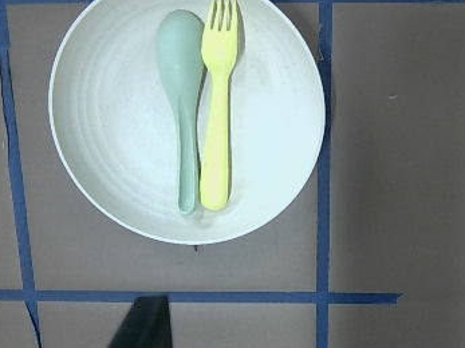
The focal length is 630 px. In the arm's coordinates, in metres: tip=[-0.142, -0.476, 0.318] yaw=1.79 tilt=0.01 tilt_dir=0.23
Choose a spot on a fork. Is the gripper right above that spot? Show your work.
Fork: pixel (217, 107)
Spot straight below the gripper: (337, 118)
Offset right in the image: about -0.088 m
Offset up in the image: about 0.011 m
Image right, in the arm's axes = (cos(yaw), sin(yaw)) = (cos(1.79), sin(1.79)) = (-0.217, 0.976)
Image up, in the arm's axes = (-sin(yaw), cos(yaw)) = (-0.976, -0.217)
Move = offset right * image right + offset up * image up = -0.088 * (-0.217, 0.976) + 0.011 * (-0.976, -0.217) = (0.008, -0.088) m
Goal = tip + move = (-0.142, -0.476) + (0.008, -0.088) = (-0.134, -0.564) m
Distance to move = sqrt(0.008^2 + (-0.088)^2) = 0.088 m
Lined up (within 0.02 m)? 0.088 >= 0.02, so no
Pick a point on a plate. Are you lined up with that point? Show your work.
Plate: pixel (114, 126)
Spot straight below the gripper: (337, 118)
Offset right in the image: about -0.168 m
Offset up in the image: about -0.004 m
Image right, in the arm's axes = (cos(yaw), sin(yaw)) = (cos(1.79), sin(1.79)) = (-0.217, 0.976)
Image up, in the arm's axes = (-sin(yaw), cos(yaw)) = (-0.976, -0.217)
Move = offset right * image right + offset up * image up = -0.168 * (-0.217, 0.976) + (-0.004) * (-0.976, -0.217) = (0.040, -0.163) m
Goal = tip + move = (-0.142, -0.476) + (0.040, -0.163) = (-0.102, -0.639) m
Distance to move = sqrt(0.040^2 + (-0.163)^2) = 0.168 m
Lined up (within 0.02 m)? 0.168 >= 0.02, so no
